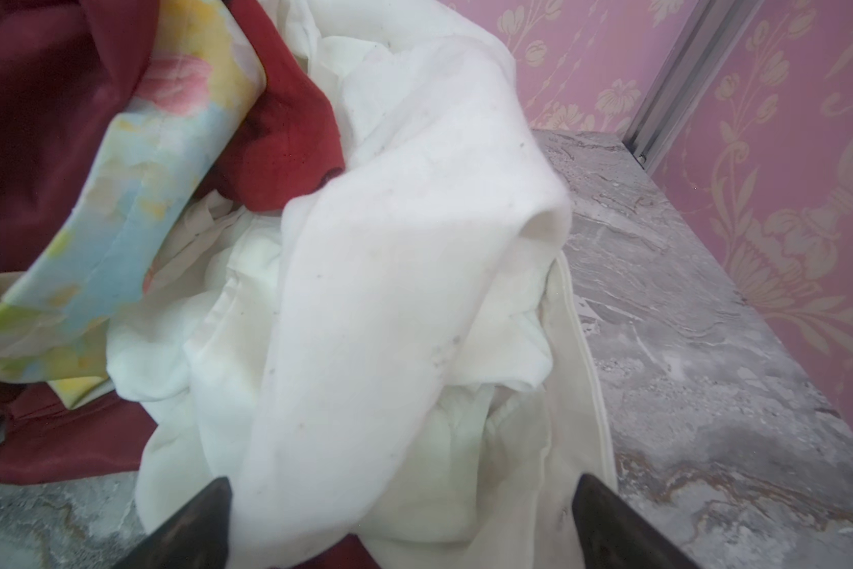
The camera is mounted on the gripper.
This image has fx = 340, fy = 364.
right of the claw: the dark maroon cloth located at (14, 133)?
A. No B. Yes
A
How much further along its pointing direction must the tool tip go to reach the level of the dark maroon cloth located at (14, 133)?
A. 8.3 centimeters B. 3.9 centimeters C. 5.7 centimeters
C
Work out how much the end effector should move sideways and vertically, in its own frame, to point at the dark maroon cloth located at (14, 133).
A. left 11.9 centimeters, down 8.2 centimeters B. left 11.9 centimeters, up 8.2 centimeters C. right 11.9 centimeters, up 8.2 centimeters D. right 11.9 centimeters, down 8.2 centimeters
B
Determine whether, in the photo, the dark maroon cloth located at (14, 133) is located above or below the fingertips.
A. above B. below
A
